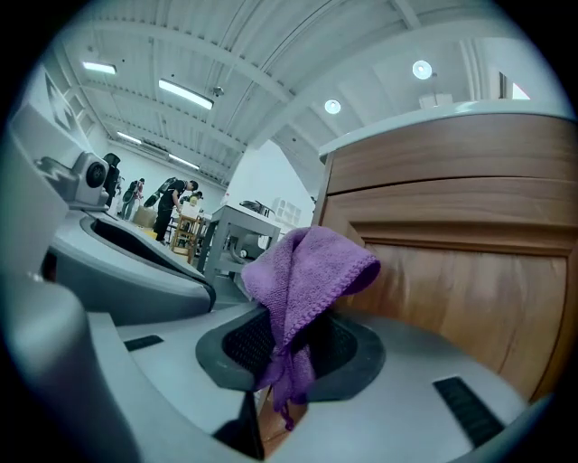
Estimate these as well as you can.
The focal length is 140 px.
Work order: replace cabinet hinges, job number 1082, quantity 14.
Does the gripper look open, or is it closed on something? It looks closed on a purple cloth.
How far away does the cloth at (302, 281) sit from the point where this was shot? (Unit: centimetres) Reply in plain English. 8.9cm or so.
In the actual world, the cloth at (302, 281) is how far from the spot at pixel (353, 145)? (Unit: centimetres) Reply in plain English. Straight line: 16.8cm.
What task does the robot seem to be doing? Picking up or moving a cloth
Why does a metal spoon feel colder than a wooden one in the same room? Metal conducts heat away from your hand faster than wood does.
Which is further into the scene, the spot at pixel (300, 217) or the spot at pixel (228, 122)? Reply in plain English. The spot at pixel (300, 217), it's more distant.
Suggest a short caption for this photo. Purple cloth held beside a wooden cabinet
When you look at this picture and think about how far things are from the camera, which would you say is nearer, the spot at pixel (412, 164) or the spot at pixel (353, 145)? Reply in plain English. I'd say the spot at pixel (412, 164).
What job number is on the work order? The job number is 1082.
